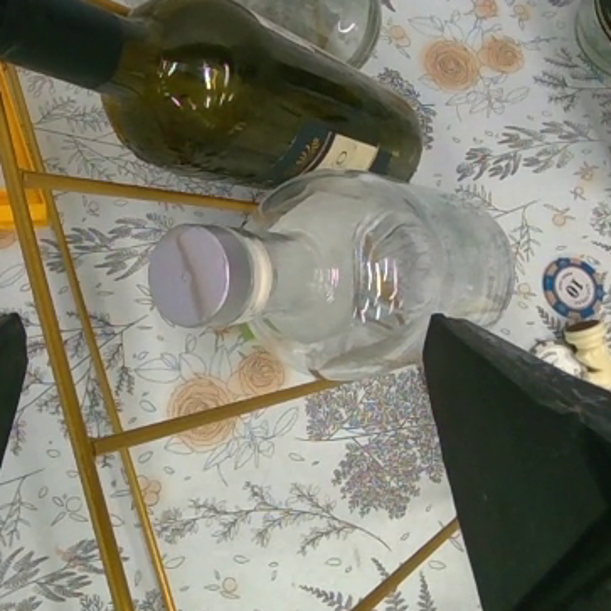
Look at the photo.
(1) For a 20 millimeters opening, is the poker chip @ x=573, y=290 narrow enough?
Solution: No.
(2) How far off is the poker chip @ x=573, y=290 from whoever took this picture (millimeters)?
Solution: 462 millimeters.
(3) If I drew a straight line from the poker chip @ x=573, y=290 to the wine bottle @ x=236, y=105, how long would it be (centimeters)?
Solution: Estimated: 29.7 centimeters.
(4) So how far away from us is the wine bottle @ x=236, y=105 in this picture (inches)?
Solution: Maybe 10.9 inches.
